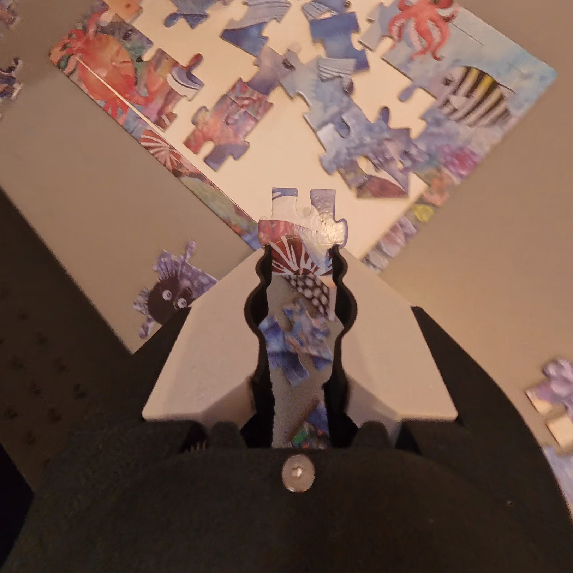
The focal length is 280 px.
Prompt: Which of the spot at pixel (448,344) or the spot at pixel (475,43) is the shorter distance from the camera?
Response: The spot at pixel (448,344).

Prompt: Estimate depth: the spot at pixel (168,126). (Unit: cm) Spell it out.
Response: Twenty-one centimetres.

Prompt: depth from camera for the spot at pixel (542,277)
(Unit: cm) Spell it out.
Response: Seventeen centimetres.

